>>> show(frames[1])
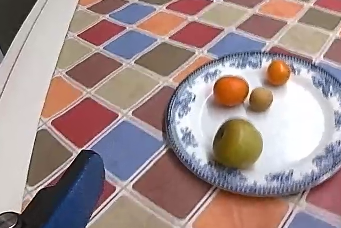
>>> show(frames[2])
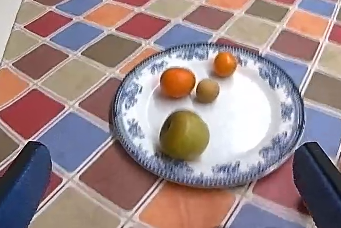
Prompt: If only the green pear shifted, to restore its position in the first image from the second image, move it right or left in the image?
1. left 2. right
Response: 2

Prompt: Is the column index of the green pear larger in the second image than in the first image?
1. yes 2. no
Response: 2

